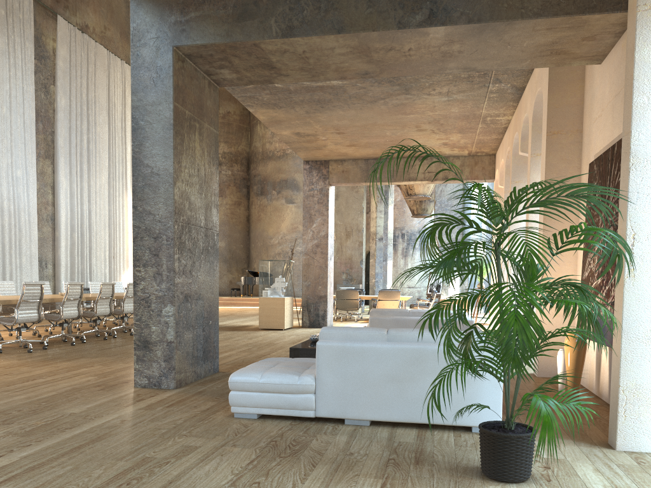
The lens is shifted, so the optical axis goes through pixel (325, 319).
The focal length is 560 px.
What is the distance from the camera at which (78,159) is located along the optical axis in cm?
1717

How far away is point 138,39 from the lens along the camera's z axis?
532 cm

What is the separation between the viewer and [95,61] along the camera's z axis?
17.9 m

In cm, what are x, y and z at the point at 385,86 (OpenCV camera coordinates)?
(85, -331, 794)

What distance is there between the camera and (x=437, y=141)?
10.9 meters

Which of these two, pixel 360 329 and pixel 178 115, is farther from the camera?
pixel 178 115

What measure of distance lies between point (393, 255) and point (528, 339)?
23491 millimetres

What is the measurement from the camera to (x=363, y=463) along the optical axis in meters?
3.29

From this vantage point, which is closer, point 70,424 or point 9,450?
point 9,450

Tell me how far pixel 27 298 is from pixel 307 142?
5.97 metres

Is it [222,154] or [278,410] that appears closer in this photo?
[278,410]

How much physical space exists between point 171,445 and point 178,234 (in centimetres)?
253

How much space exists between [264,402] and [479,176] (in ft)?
31.1

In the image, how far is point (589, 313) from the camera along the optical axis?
3395mm

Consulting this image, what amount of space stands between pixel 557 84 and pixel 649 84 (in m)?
3.08

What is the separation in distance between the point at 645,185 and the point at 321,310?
9.76m

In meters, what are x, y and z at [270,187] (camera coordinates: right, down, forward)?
(-2.66, -6.40, 26.98)

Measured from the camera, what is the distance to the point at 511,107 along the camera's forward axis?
8809mm

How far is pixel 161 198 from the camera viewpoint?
5372 mm

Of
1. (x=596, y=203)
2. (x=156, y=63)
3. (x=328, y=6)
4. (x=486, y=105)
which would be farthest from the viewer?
(x=486, y=105)

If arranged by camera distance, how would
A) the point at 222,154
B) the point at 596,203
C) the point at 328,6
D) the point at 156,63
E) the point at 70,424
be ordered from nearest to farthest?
the point at 596,203 < the point at 70,424 < the point at 328,6 < the point at 156,63 < the point at 222,154

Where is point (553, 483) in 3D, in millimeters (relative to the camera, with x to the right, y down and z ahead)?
(1223, 879, 2998)

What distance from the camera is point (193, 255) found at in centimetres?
580
